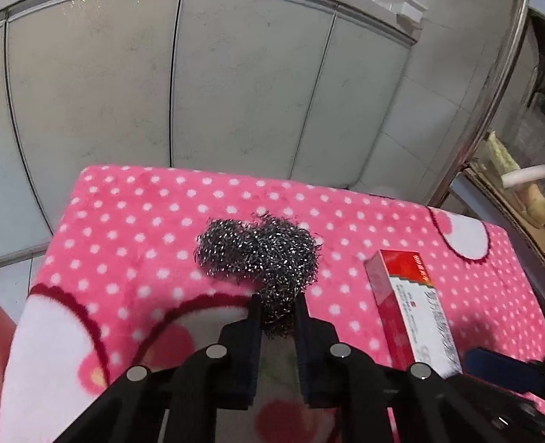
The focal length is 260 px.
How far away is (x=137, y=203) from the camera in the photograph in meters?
0.179

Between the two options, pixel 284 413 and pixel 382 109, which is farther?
pixel 382 109

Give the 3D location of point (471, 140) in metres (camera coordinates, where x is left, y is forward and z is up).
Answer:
(-0.326, 0.325, 0.140)

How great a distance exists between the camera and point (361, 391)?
0.055 meters

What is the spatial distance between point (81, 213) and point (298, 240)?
15.9cm

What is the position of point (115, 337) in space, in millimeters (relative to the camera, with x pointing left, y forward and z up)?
(86, 113, -61)

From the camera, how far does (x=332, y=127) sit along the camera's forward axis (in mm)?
812

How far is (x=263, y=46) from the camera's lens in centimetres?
52.6

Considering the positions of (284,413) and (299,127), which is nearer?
(284,413)

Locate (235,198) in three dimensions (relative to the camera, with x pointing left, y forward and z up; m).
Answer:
(0.029, 0.200, 0.018)

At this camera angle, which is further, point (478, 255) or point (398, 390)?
point (478, 255)

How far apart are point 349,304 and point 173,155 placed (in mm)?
607

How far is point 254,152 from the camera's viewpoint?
75.0cm

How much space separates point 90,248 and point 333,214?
0.187 m

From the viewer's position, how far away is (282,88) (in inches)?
25.03

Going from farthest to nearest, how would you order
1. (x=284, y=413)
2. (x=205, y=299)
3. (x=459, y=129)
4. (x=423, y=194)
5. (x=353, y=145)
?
(x=353, y=145), (x=423, y=194), (x=459, y=129), (x=205, y=299), (x=284, y=413)

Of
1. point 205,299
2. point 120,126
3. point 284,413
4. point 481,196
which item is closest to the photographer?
point 284,413

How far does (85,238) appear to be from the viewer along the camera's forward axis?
14.7 cm

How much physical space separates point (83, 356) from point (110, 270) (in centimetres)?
5.7

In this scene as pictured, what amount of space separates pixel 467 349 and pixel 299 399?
0.480 ft

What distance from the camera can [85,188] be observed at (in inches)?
6.87

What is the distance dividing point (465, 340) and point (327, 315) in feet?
0.418

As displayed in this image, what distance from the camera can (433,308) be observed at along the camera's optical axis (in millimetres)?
141
